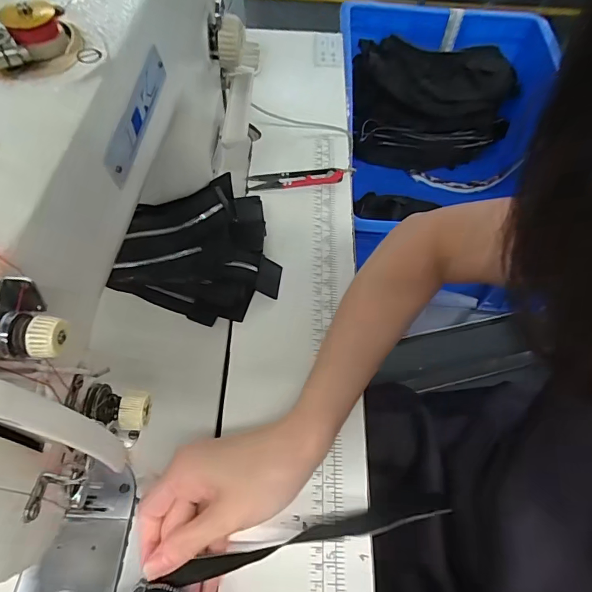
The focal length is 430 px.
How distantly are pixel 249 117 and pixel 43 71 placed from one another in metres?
0.342

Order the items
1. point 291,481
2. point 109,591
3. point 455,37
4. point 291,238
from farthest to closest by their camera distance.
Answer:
point 455,37
point 291,238
point 109,591
point 291,481

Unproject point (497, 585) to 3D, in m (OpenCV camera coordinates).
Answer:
(0.143, 0.205, 0.307)

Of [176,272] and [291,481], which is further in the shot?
[176,272]

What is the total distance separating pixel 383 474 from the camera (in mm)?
464

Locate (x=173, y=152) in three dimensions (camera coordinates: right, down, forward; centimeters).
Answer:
(-10.7, -12.6, 38.0)

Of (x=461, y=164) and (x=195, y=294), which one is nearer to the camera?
(x=195, y=294)

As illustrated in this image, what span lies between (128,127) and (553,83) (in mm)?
994

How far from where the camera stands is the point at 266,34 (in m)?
0.624

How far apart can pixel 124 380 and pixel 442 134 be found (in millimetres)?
705

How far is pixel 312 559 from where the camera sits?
297 millimetres

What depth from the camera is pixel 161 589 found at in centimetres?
25.6

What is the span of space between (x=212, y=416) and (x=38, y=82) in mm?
247

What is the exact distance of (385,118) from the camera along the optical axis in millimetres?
785

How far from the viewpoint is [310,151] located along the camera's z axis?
506mm

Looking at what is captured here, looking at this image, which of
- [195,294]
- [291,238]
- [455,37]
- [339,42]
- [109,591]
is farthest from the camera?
[455,37]

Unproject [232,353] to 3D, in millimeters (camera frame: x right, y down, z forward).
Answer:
(-54, 49, 370)

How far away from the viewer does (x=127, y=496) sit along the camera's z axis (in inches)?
12.31

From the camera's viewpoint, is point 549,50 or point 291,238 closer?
point 291,238

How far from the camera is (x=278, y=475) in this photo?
0.837 feet

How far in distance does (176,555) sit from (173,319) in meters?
0.187

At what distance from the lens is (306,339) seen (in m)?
0.380

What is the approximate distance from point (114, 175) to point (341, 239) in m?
0.255
